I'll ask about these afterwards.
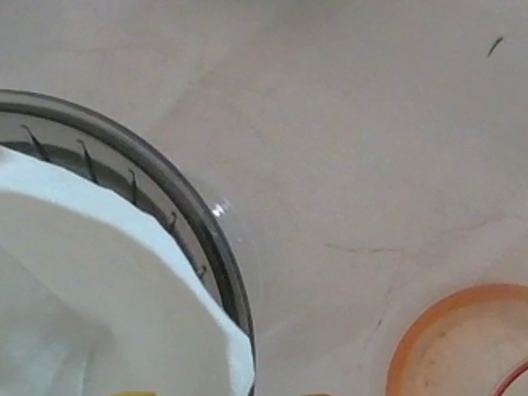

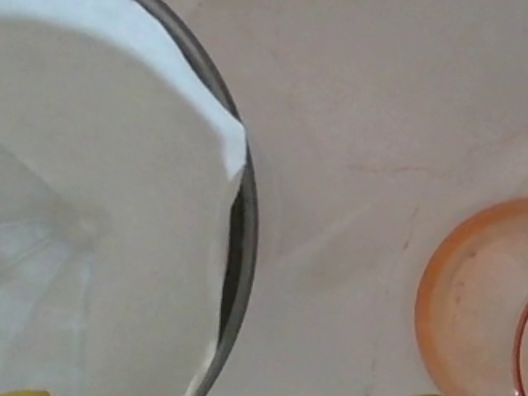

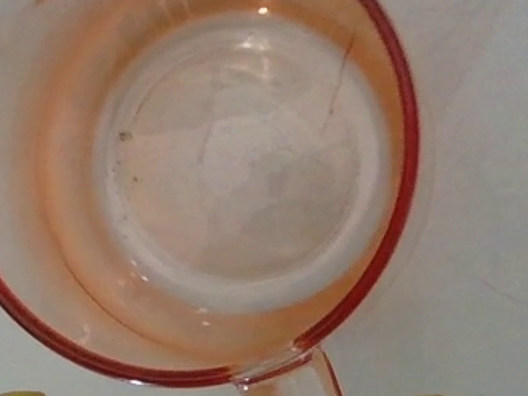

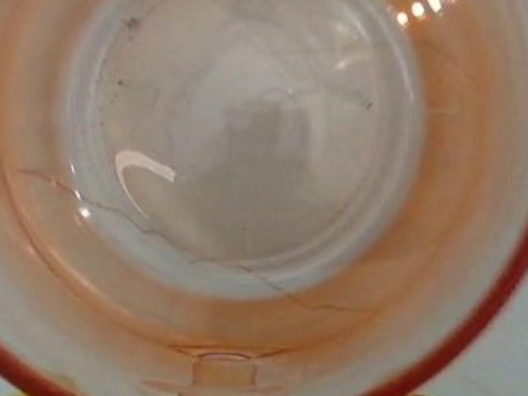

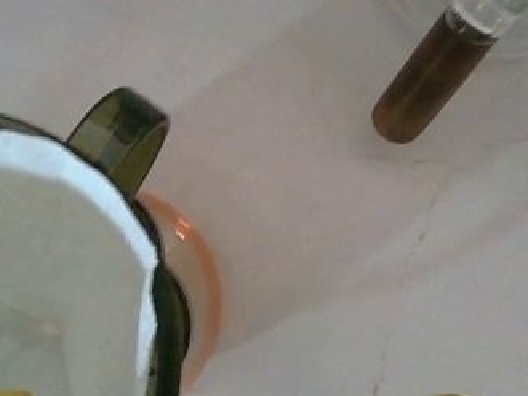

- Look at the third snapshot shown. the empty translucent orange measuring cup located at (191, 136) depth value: 180 millimeters
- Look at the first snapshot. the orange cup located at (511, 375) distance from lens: 300 millimeters
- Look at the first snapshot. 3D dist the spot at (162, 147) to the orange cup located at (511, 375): 197 millimeters
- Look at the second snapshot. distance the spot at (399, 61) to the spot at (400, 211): 68 millimeters
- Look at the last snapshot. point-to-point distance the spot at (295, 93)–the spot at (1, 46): 145 millimeters
